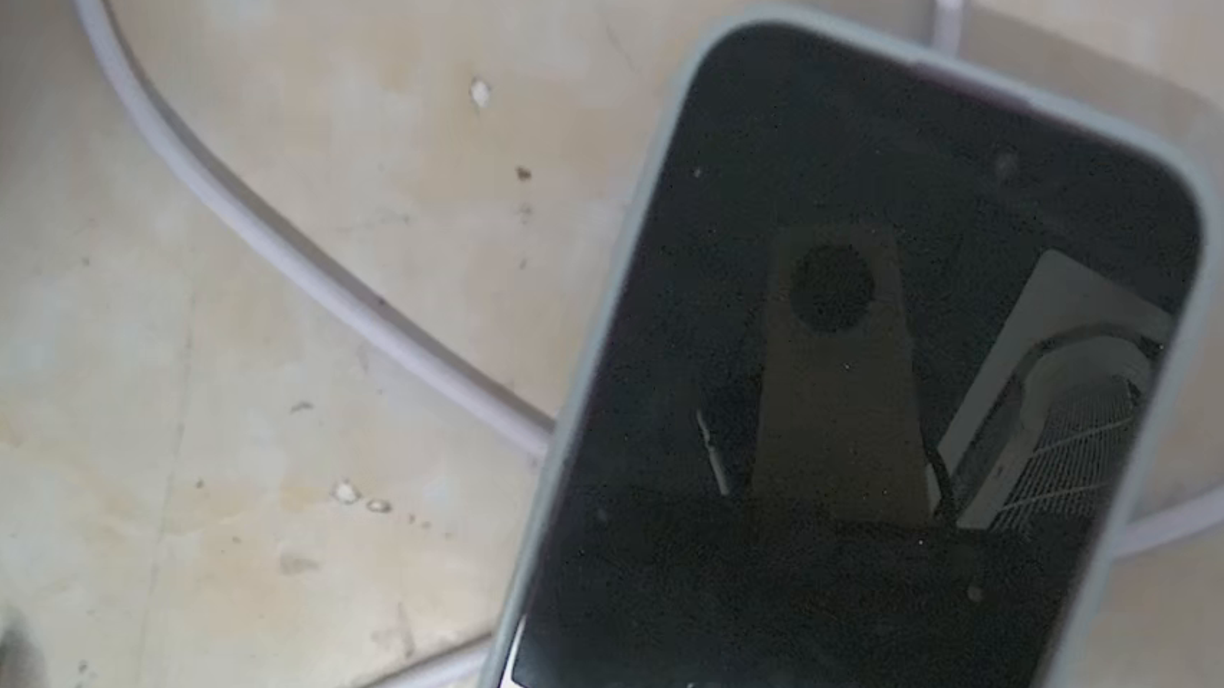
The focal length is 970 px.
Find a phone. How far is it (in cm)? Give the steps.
Position in the image: (892, 336)
Endpoints: (536, 507), (1048, 684)
Apparent size = sqrt((1048 - 536)^2 + (684 - 507)^2) = 542 px
Actual size ≈ 7.4 cm
Depth = focal length * actual size / apparent size = 970 * 7.4 / 542 = 13.2 cm
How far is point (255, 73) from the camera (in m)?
0.160
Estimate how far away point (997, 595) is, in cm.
13.0
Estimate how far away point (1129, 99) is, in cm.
13.7
